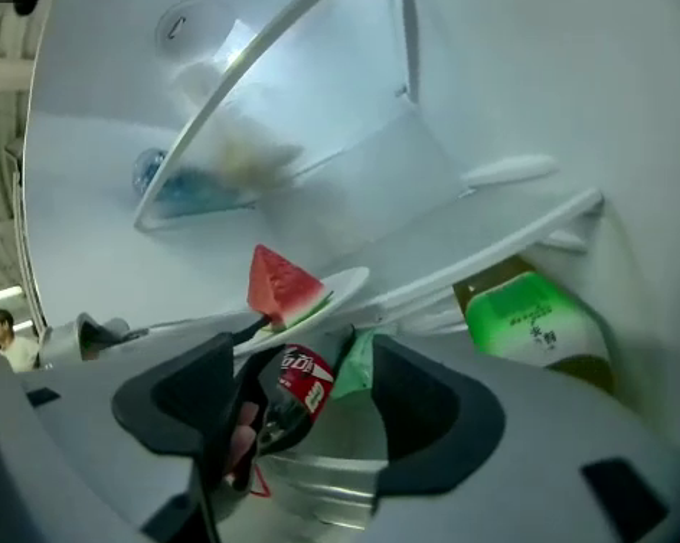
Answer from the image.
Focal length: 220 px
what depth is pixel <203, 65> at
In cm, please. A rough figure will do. roughly 19 centimetres
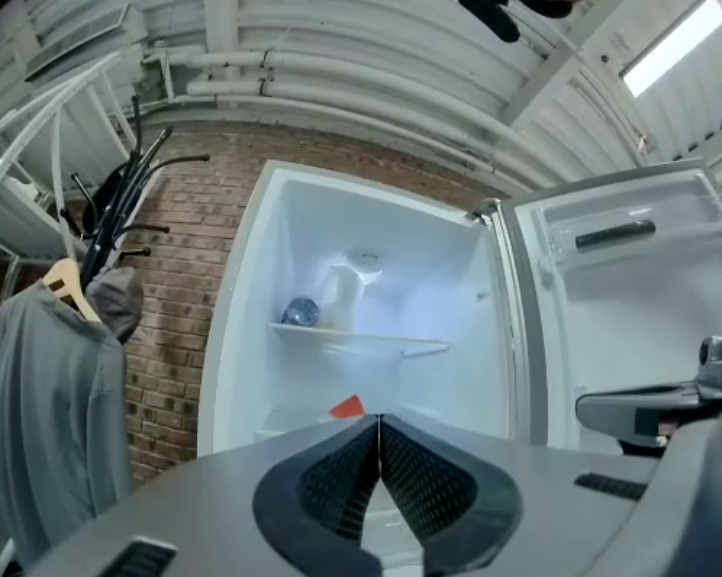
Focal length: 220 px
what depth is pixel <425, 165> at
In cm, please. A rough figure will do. roughly 145 centimetres
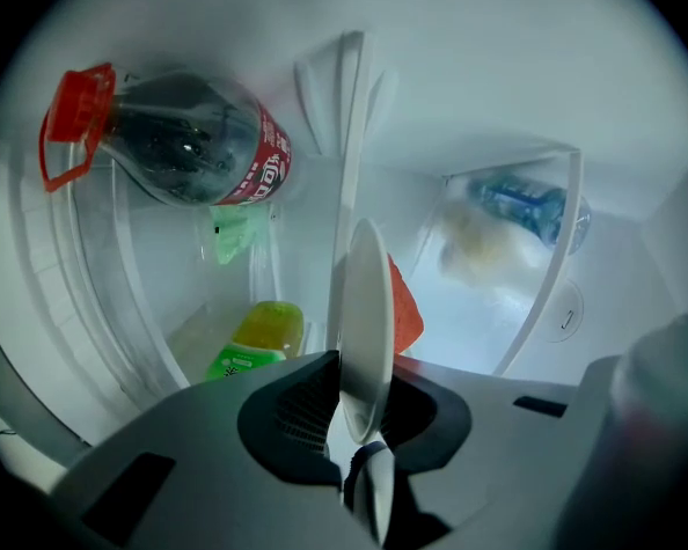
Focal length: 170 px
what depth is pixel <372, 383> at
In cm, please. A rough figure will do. roughly 8 centimetres
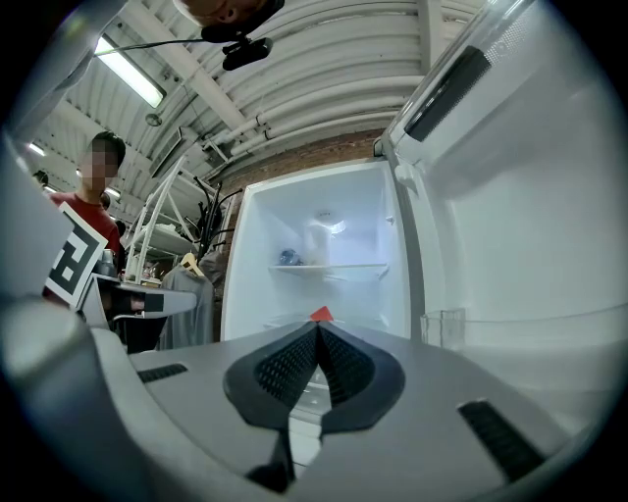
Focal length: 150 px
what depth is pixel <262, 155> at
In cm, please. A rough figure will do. roughly 160 centimetres
